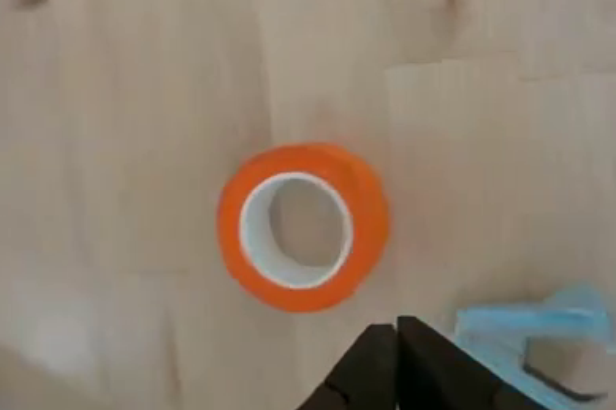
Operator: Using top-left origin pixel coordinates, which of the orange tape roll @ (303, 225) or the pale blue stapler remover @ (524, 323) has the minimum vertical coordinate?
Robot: The orange tape roll.
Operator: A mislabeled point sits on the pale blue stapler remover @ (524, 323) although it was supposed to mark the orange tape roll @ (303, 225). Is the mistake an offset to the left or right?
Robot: Right.
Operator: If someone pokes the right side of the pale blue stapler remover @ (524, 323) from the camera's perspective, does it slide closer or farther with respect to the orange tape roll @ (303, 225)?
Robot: Closer.
